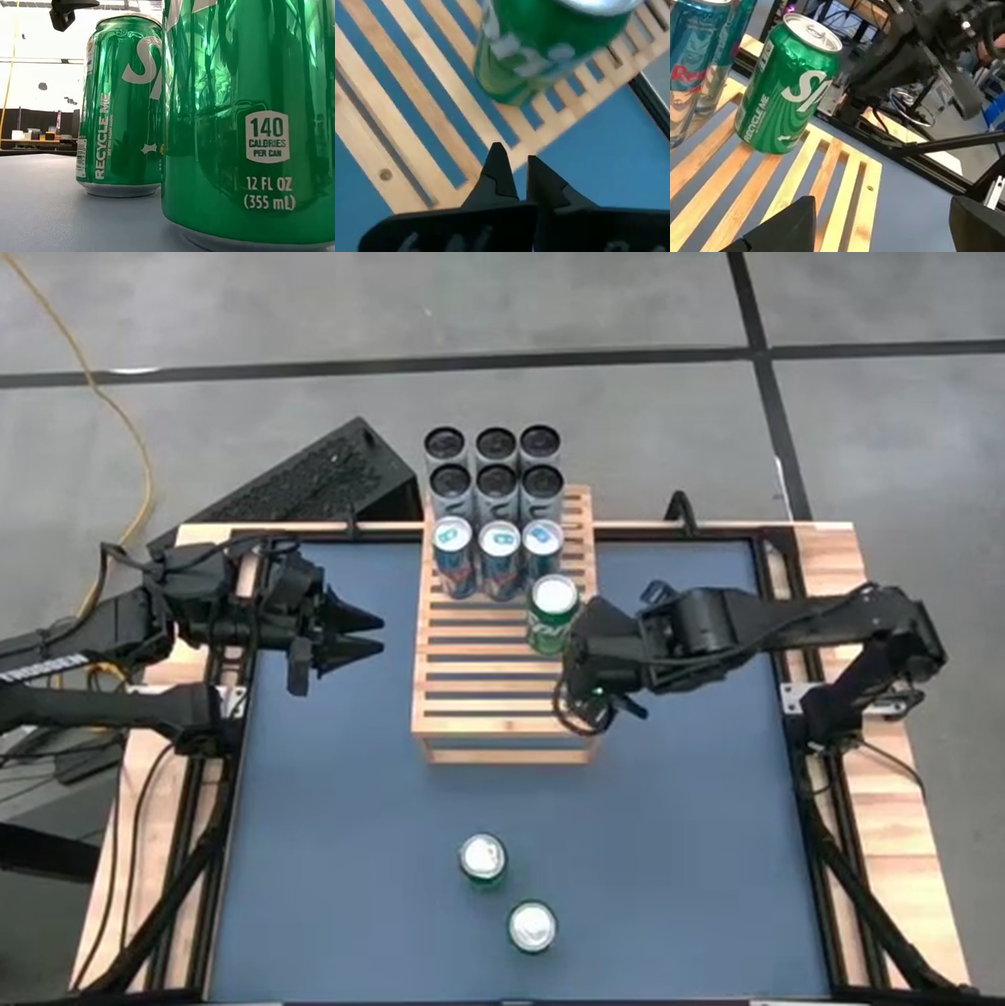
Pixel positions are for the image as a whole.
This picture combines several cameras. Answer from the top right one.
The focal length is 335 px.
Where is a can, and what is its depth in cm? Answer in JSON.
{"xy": [786, 86], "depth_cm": 26.8}
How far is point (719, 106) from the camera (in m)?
0.361
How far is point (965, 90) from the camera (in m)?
0.343
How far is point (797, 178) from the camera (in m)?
0.336
